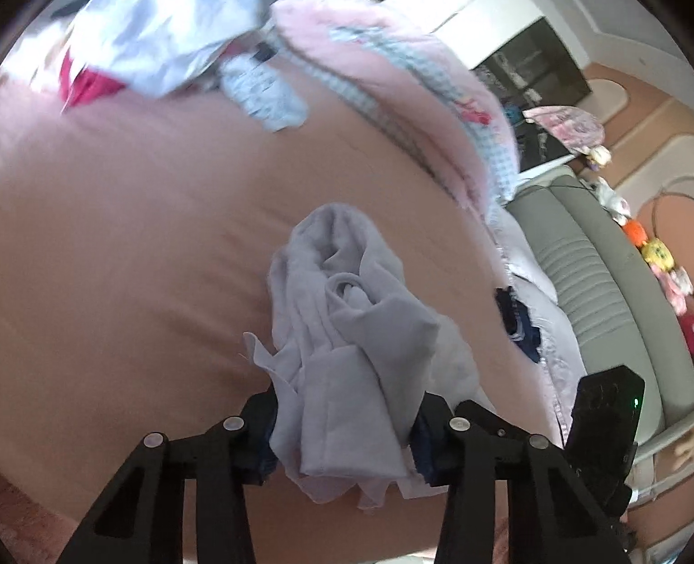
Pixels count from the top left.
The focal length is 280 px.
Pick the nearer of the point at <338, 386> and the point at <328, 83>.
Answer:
point at <338, 386>
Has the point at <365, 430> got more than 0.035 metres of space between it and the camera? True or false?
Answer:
True
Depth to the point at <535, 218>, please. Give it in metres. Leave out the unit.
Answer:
1.177
